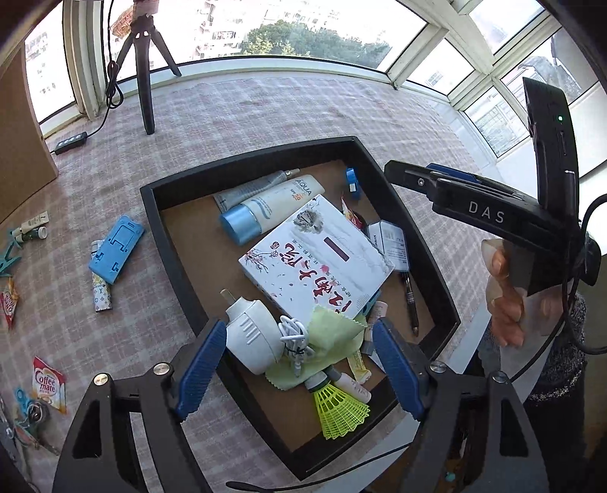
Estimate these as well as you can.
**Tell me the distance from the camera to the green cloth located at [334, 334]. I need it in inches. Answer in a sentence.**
It's 8.2 inches away.

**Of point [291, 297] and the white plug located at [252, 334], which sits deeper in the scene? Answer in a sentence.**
I'd go with point [291, 297].

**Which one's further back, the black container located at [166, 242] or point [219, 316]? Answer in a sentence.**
Point [219, 316] is farther.

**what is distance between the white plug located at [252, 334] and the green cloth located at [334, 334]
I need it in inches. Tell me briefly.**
About 3.1 inches, straight-line.

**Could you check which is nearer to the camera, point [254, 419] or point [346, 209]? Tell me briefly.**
Point [254, 419].

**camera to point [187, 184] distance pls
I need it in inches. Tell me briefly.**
Approximately 8.4 inches.

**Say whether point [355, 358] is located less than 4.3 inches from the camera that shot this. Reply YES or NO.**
NO.

